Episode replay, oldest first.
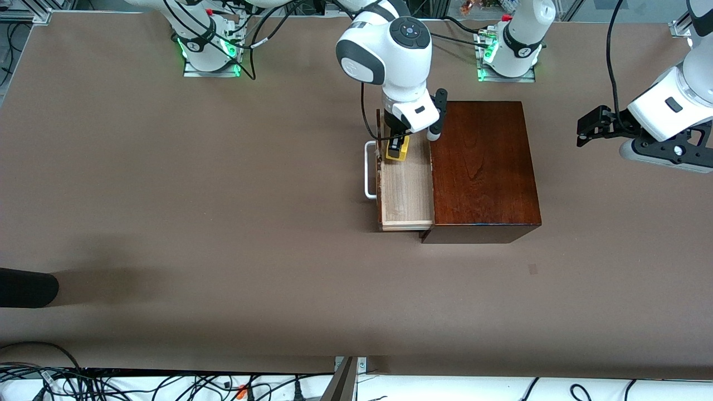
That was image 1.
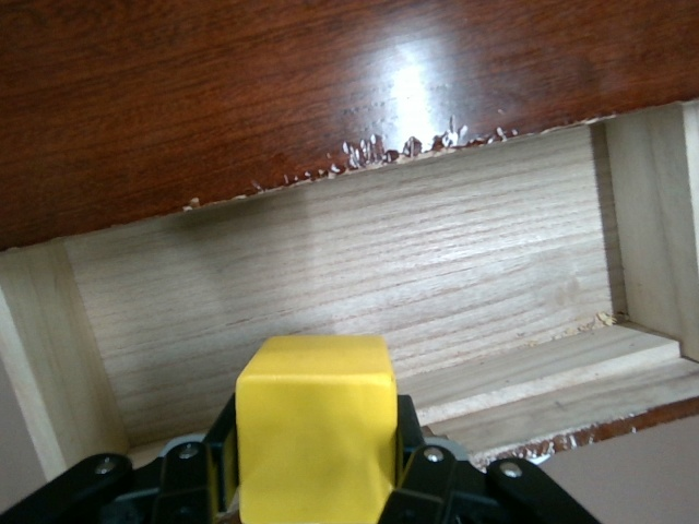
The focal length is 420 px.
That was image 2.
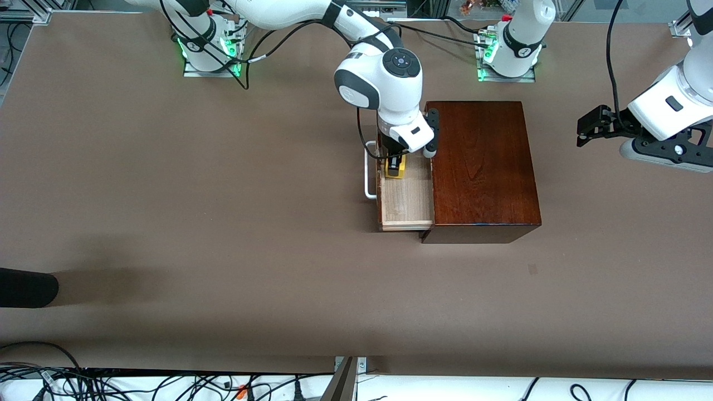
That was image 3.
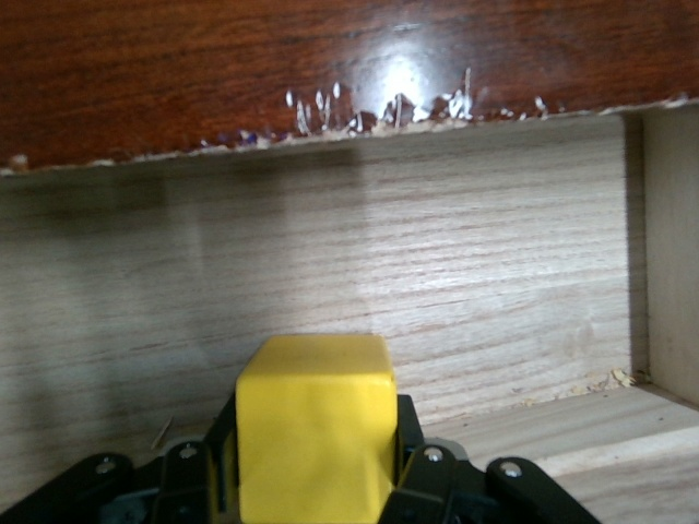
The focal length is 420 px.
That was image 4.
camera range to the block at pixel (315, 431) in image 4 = 0.131 metres.
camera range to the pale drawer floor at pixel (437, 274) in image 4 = 0.184 metres.
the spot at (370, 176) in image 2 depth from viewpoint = 0.231 metres.
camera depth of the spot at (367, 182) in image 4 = 0.176 metres.
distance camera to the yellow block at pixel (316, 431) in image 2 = 0.131 metres.
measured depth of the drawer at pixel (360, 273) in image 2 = 0.236 metres.
